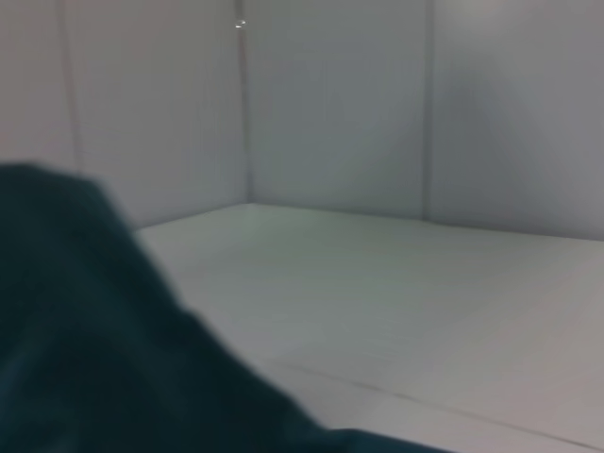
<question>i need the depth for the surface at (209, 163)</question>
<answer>106.3 cm</answer>
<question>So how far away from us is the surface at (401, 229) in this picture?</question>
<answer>94.0 cm</answer>
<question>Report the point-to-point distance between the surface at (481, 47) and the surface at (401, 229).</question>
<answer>30.7 cm</answer>
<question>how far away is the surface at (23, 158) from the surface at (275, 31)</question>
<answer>53.1 cm</answer>
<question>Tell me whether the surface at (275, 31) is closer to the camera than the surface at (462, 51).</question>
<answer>no</answer>
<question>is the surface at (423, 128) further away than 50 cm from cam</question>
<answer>yes</answer>
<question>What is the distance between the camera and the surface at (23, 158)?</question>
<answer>77.9 cm</answer>
